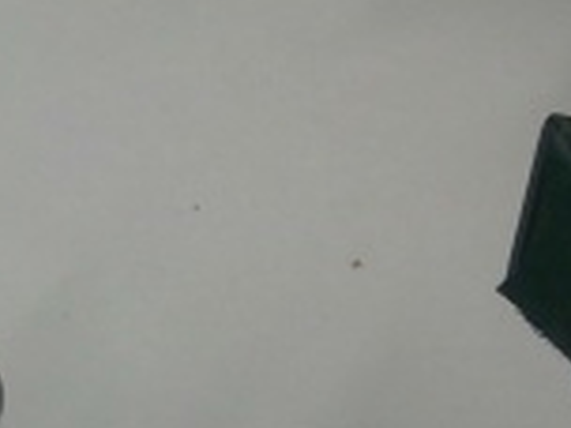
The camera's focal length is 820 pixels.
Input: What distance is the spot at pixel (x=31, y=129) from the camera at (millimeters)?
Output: 266 millimeters
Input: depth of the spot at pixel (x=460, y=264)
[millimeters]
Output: 218 millimeters
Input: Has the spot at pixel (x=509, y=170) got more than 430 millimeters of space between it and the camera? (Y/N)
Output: N
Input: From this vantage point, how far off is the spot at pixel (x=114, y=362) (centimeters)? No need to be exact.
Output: 20 centimeters
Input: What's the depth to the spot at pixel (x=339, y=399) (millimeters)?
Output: 189 millimeters
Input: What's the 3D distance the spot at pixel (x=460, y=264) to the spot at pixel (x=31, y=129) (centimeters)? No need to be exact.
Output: 14 centimeters
